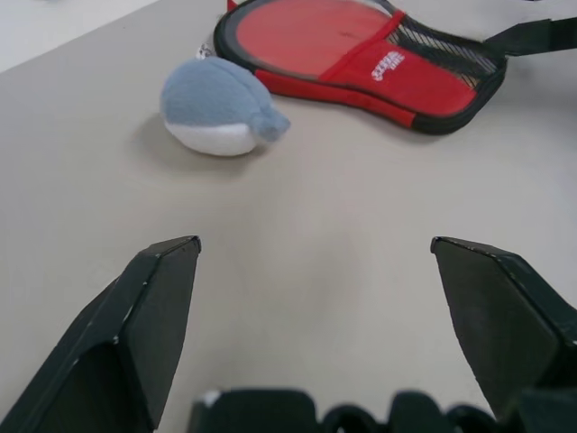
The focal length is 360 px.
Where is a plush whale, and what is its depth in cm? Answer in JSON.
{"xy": [217, 108], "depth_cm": 22.1}
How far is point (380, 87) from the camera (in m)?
0.29
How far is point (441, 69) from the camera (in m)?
0.30
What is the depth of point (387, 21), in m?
0.36
